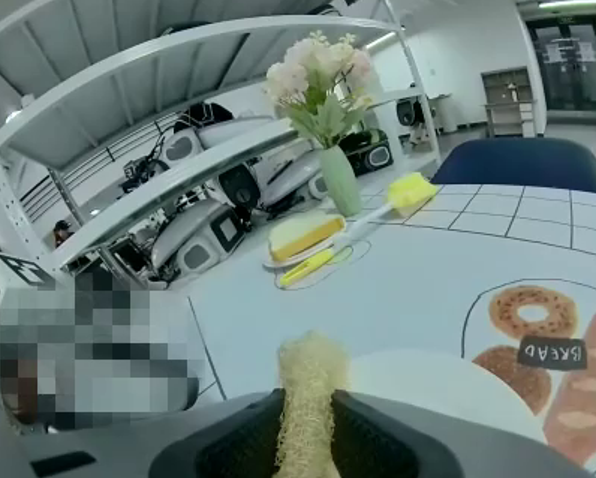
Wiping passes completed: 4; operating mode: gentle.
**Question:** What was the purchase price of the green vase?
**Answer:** The price of the vase cannot be determined from the photo.

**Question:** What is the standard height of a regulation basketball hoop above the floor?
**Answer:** 10 feet, or about 3.05 metres.

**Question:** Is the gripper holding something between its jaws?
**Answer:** Yes, it is.

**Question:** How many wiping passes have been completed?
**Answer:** 4 passes.

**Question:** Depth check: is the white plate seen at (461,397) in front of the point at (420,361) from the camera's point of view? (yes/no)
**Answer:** Yes.

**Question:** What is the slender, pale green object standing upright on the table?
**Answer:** A vase.

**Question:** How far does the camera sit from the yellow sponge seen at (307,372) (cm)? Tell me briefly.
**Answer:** From the viewpoint of this photo, the yellow sponge seen at (307,372) is 9.3 centimetres away.

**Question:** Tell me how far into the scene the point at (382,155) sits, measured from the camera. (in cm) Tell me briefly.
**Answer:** The point at (382,155) has a depth from the camera of 133.5 centimetres.

